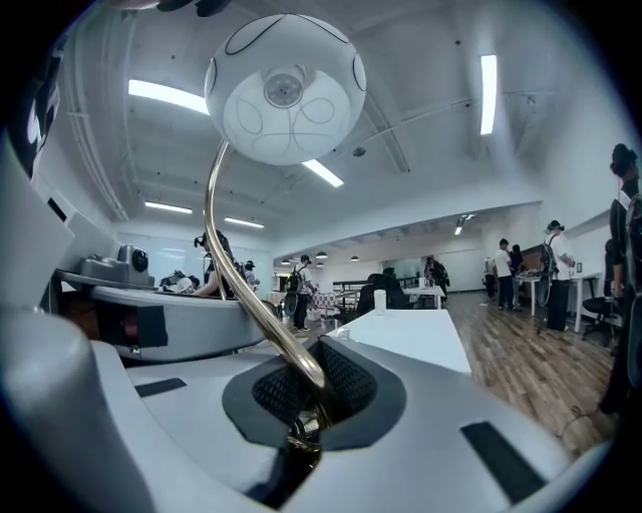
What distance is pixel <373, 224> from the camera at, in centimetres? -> 341.6cm
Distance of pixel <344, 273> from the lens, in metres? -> 5.555m
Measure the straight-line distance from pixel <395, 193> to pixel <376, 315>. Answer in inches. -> 120.6in
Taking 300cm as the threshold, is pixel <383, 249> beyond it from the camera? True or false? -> true
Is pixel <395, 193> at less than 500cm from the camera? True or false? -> true
